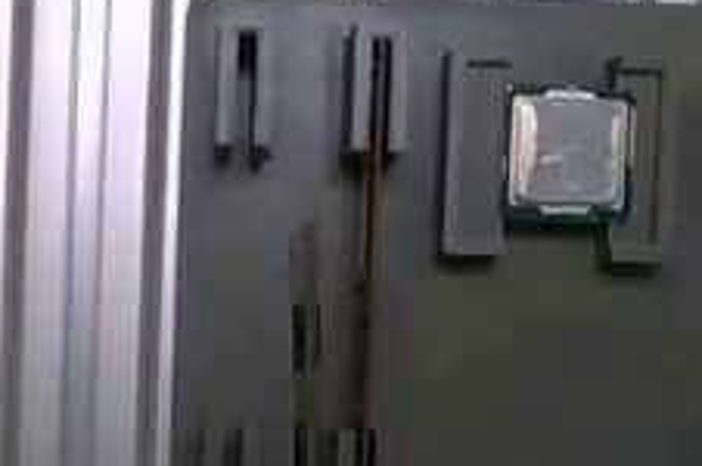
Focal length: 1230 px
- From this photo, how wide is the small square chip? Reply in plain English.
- Around 3.4 cm across.
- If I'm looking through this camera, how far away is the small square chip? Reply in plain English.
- Close to 33.4 cm.
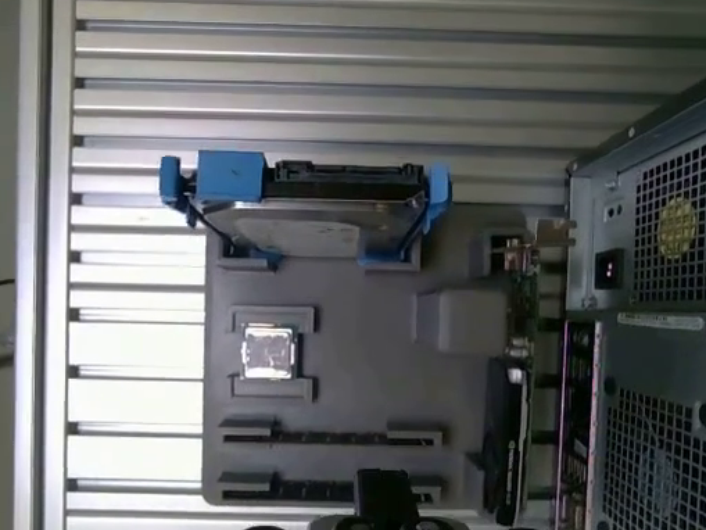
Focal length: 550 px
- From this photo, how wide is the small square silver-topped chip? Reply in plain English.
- Around 3.4 cm across.
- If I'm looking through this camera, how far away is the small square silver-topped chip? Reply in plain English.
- Close to 35.5 cm.
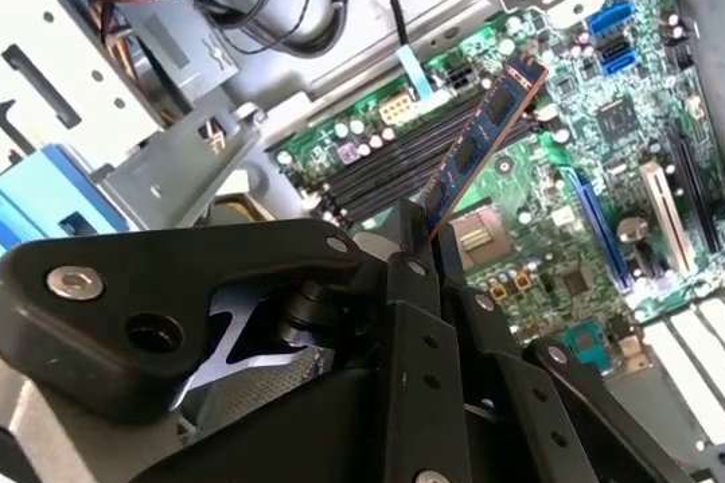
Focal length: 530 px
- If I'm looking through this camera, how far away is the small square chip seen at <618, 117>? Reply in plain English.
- Close to 32.0 cm.
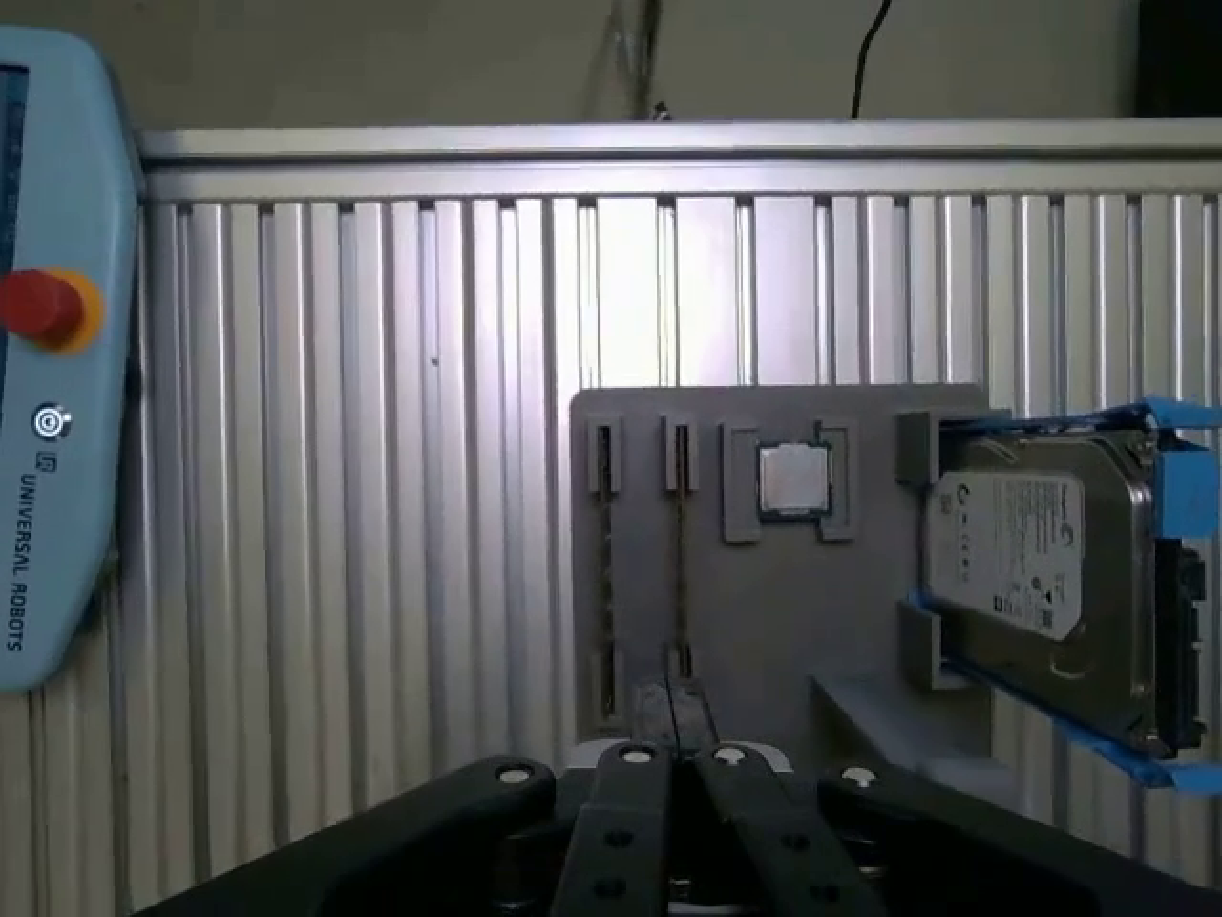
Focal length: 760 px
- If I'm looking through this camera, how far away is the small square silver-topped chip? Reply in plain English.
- Close to 35.5 cm.
